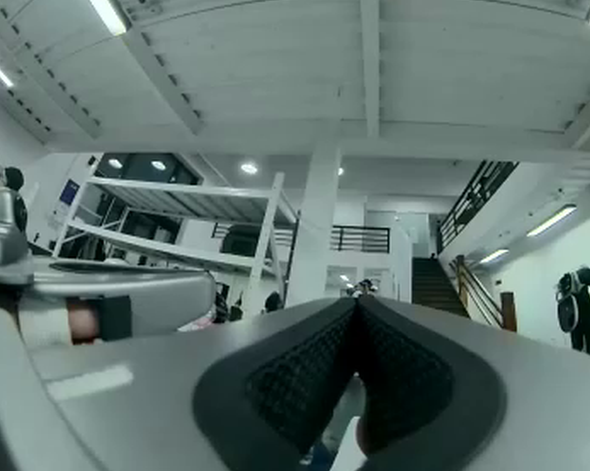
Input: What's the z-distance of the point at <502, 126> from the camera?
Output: 66.9 in or so.
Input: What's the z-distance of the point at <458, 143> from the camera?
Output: 72.4 in or so.
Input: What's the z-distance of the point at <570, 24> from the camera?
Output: 25.2 in or so.
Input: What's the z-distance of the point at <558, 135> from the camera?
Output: 59.0 in or so.
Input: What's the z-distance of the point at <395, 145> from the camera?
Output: 79.7 in or so.
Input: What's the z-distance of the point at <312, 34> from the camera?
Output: 55.8 in or so.
